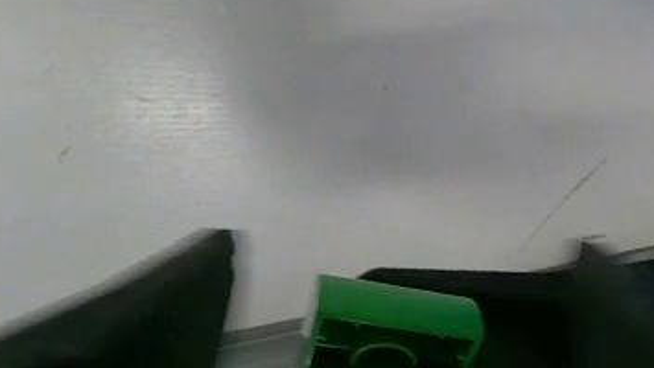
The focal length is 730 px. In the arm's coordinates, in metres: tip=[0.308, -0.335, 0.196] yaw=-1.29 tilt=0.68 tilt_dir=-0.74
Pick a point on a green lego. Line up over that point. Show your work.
Green lego: at (378, 337)
Spot straight below the gripper: (146, 9)
Gap right in the image ≈ -0.013 m (measured in the arm's xy plane; from this camera angle, the point appears right of the landing spot)
Gap up in the image ≈ -0.009 m
Image right, in the arm's axes = (cos(yaw), sin(yaw)) = (cos(-1.29), sin(-1.29)) = (0.277, -0.961)
Image up, in the arm's axes = (-sin(yaw), cos(yaw)) = (0.961, 0.277)
Move = gap right × image right + gap up × image up = -0.013 × (0.277, -0.961) + (-0.009) × (0.961, 0.277) = (-0.012, 0.010) m
New position = tip + move = (0.308, -0.335) + (-0.012, 0.010) = (0.296, -0.325) m
Distance to move = √((-0.012)² + 0.010²) = 0.016 m
Lined up before moving (within 0.02 m)? 0.016 < 0.02, so yes
